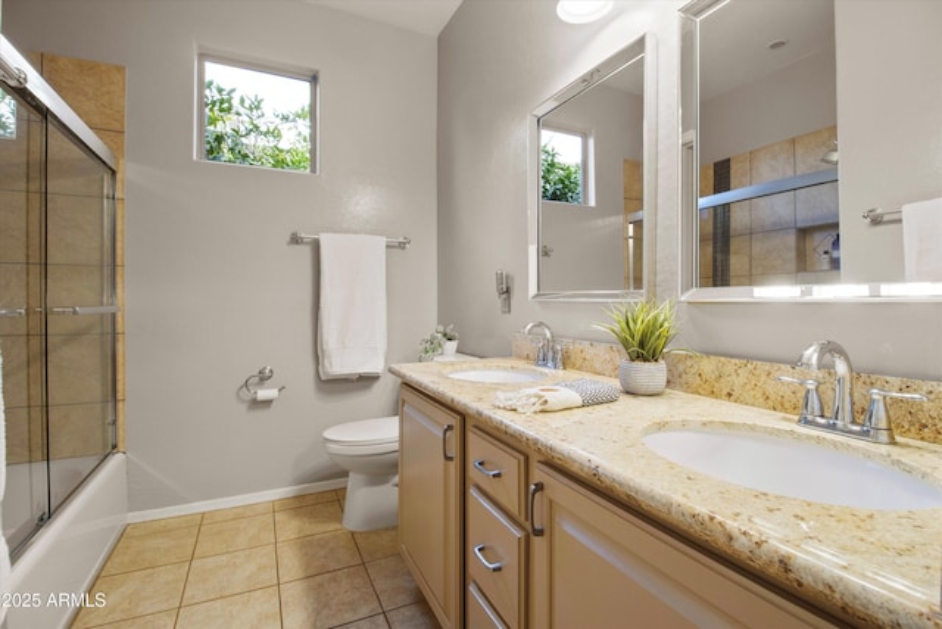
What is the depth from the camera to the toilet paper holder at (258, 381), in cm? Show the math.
Edges: (240, 394), (274, 370)
Actual size across the line of sight ~ 22.6 cm
Apparent size = sqrt((274 - 240)**2 + (394 - 370)**2) = 42 px
Focal length ~ 440 px
Distance = focal length * actual size / apparent size = 440 * 22.6 / 42 = 236.8 cm
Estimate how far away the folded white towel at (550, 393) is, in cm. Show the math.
Edges: (496, 406), (618, 387)
Actual size across the line of sight ~ 28.6 cm
Apparent size = sqrt((618 - 496)**2 + (406 - 387)**2) = 123 px
Distance = focal length * actual size / apparent size = 440 * 28.6 / 123 = 102.3 cm
